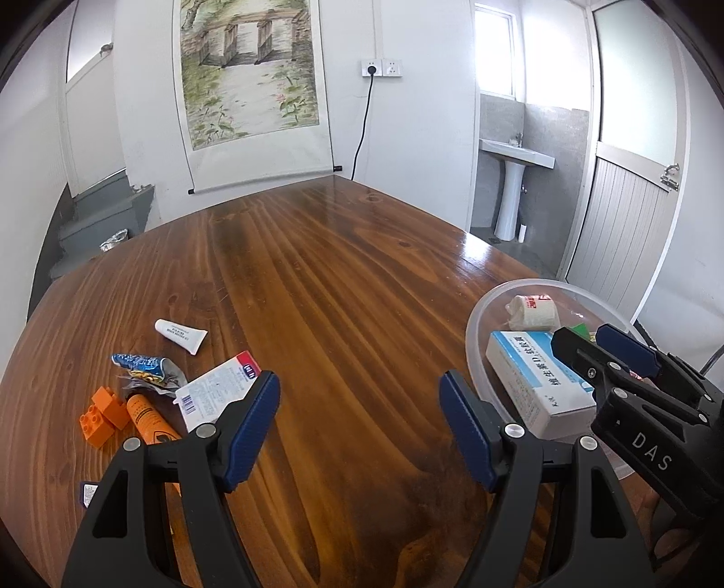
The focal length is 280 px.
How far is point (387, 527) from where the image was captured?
0.13 metres

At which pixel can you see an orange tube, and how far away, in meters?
[149, 421], 0.164 meters

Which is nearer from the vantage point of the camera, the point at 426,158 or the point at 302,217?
the point at 302,217

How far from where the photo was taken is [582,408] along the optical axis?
0.12m

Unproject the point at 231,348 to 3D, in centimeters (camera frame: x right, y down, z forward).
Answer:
(-12.5, 4.6, 25.4)

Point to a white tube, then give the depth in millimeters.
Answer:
[180, 335], 251 millimeters

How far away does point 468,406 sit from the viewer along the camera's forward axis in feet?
0.29

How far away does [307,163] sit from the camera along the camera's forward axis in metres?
1.13

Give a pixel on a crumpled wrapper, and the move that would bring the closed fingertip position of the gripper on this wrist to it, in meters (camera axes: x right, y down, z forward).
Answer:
(140, 364), offset (-0.192, 0.021, 0.057)

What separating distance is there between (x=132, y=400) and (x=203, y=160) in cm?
132.0

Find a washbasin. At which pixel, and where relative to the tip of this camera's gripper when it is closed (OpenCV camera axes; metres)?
(516, 154), offset (1.132, -1.090, 1.414)

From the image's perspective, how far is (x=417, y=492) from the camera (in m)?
0.15

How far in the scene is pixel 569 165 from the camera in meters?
1.24

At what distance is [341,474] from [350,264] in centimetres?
25.9

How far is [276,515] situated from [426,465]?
0.11 metres

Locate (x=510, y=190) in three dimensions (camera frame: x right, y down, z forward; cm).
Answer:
(120.4, -88.1, 182.2)

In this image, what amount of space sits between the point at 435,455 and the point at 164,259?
20.70 inches

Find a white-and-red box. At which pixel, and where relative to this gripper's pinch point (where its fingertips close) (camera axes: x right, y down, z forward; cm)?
[216, 389], offset (-10.7, 3.2, 5.5)

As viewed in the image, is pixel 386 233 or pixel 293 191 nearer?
pixel 386 233

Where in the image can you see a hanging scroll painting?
(248,73)

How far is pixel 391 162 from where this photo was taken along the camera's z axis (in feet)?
3.70

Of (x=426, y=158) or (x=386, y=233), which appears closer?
(x=386, y=233)

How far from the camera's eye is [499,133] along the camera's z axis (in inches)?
66.41
